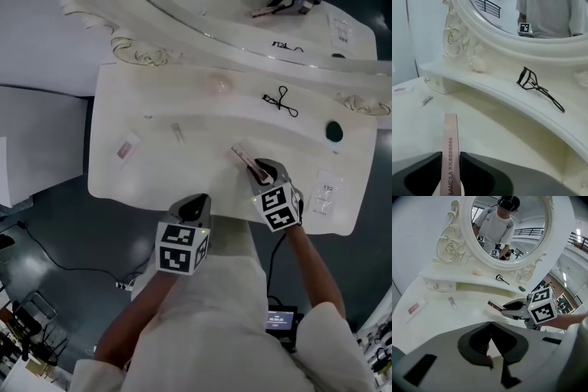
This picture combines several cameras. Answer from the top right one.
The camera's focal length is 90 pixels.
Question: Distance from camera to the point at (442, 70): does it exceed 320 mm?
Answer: no

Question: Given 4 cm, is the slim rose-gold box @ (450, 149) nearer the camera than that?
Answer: no

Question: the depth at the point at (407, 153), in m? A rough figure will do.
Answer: 0.10 m

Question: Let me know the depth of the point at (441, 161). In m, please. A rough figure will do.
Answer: 0.08 m

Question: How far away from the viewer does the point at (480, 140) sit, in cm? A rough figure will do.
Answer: 17 cm

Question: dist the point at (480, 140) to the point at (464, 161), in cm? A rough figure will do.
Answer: 9 cm

